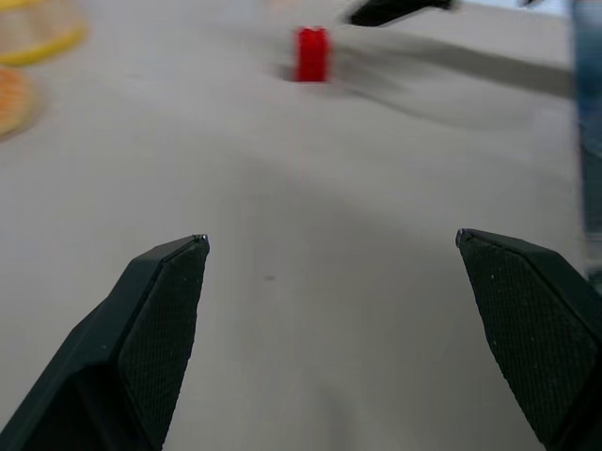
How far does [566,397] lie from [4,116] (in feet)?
1.444

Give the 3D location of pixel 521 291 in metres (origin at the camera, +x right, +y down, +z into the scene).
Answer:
(0.044, 0.013, 0.074)

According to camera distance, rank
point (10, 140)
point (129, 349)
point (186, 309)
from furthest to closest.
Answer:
point (10, 140), point (186, 309), point (129, 349)

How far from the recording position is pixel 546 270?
0.229ft

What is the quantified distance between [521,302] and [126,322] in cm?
7.4

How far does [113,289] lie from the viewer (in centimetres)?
6.8

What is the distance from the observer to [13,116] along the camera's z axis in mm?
339

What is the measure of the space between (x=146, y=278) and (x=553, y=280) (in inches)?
2.99

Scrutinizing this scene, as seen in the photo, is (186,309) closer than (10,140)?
Yes

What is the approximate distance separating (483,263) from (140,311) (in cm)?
7.7

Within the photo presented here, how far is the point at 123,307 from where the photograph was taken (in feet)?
0.210

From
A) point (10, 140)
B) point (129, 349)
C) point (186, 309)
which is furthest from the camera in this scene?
point (10, 140)

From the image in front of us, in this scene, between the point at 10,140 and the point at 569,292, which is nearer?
the point at 569,292

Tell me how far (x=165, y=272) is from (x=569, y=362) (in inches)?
2.93

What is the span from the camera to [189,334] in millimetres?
86

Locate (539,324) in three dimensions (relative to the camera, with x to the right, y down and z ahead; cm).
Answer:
(4.4, 1.8, 6.8)

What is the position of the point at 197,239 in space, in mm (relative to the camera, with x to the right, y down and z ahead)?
(-28, 3, 98)

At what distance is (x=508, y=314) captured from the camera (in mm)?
78

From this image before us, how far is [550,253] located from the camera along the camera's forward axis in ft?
0.243

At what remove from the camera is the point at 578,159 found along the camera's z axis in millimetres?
308

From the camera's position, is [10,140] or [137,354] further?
[10,140]

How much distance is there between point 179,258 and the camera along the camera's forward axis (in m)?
0.081
